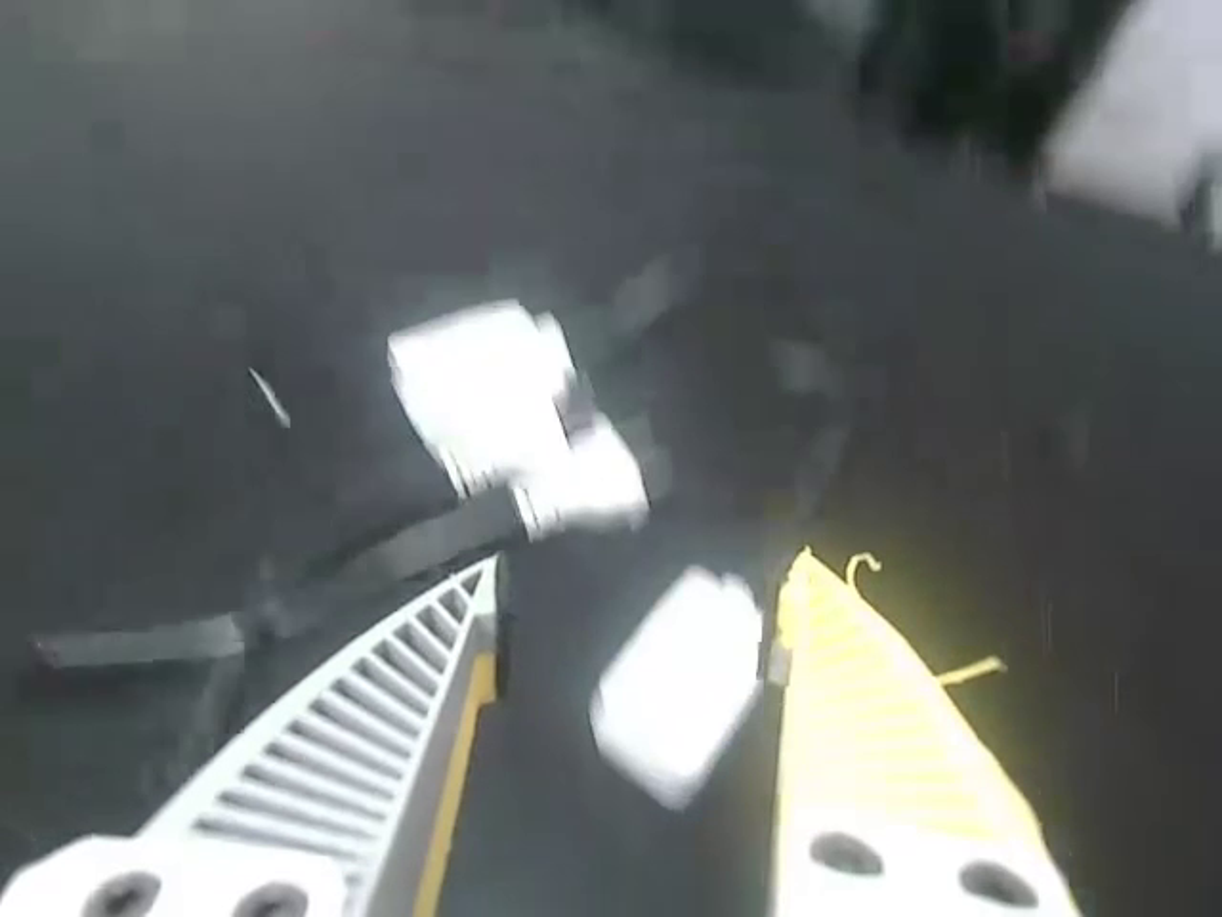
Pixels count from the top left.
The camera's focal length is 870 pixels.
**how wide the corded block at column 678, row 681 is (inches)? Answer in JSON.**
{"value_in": 1.5}

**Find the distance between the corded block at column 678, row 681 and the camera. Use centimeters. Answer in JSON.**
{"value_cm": 24.3}

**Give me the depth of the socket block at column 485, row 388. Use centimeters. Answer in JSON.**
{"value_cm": 29.4}

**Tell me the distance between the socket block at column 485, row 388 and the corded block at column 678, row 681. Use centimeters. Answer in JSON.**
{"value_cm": 11.6}

